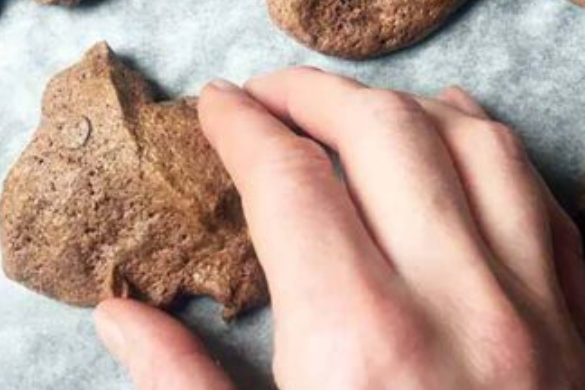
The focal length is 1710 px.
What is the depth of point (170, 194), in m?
0.433
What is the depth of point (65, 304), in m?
0.452
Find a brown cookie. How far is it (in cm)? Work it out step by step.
Pixel: (123, 199)
Endpoints: (44, 123), (246, 307)
Size in the image = √((246 − 44)² + (307 − 123)²) = 273 px
Real size ≈ 7.0 cm
Distance from the camera = focal length × real size ÷ size in the image = 1710 × 7.0 ÷ 273 = 43.8 cm
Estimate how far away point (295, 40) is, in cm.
44.5
